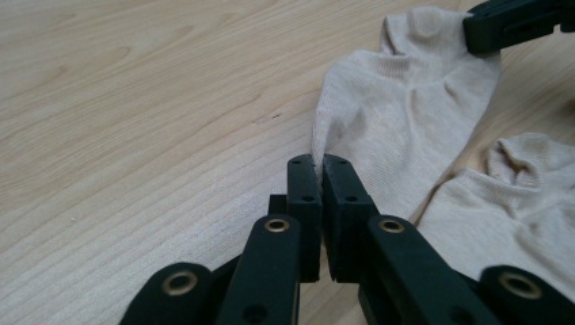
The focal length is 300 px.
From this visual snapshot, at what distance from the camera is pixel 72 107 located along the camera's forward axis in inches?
6.90

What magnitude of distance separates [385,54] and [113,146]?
0.170 meters

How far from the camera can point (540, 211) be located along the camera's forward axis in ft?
0.483

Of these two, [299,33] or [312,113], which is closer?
[312,113]

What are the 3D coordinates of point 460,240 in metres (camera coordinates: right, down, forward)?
(0.082, 0.037, 0.140)

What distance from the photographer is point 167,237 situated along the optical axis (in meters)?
0.136

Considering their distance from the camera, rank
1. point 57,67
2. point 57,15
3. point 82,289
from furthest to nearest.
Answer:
point 57,15 > point 57,67 > point 82,289

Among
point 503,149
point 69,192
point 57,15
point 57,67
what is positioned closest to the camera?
point 69,192

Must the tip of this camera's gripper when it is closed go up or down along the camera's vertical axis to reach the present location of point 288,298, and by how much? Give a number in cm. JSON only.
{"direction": "down", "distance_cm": 1.6}

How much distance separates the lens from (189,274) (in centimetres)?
6.0

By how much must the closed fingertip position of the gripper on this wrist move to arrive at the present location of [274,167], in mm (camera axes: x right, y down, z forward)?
(-17, -5, 48)

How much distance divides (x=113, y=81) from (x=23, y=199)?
0.287ft

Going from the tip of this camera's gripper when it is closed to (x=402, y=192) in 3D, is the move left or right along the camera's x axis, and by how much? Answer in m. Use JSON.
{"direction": "right", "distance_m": 0.044}

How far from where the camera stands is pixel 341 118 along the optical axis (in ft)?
0.455

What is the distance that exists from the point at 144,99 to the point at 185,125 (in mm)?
35

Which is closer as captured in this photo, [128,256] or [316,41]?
[128,256]

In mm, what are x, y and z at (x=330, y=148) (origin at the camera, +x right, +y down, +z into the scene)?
(20, -7, 136)

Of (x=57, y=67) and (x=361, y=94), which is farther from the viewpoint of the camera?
(x=57, y=67)

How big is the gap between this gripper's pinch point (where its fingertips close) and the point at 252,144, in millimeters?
66

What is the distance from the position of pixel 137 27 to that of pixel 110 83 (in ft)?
0.212

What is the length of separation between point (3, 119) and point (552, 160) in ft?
1.023

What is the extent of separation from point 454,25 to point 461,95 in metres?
0.043

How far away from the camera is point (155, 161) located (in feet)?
0.518

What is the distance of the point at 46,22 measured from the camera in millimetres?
220

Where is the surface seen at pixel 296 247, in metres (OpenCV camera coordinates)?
(0.002, 0.019, 0.065)

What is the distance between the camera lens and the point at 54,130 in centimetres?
16.5

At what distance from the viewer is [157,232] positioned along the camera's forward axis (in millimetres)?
137
